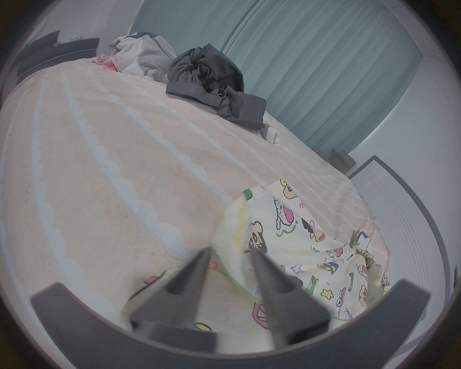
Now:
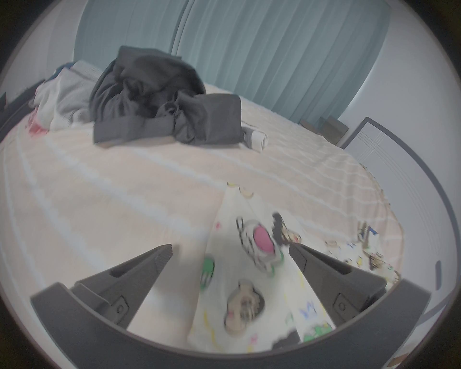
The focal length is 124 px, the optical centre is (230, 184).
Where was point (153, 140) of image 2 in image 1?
[203, 107]
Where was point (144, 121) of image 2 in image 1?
[205, 92]
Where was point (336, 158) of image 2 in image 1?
[334, 177]
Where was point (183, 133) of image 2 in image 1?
[224, 110]
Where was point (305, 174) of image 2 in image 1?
[303, 171]
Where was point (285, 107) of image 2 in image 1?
[302, 131]
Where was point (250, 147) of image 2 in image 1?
[264, 137]
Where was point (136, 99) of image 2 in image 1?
[200, 79]
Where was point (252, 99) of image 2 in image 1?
[275, 117]
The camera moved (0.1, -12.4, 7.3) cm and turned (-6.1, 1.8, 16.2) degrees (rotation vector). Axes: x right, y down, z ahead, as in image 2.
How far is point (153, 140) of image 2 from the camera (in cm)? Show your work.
In image 1: (203, 107)
Lens distortion: too large to triangulate
Depth ~ 19.1 cm
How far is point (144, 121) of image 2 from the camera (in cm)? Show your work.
In image 1: (205, 92)
Lens distortion: too large to triangulate
Depth ~ 15.7 cm
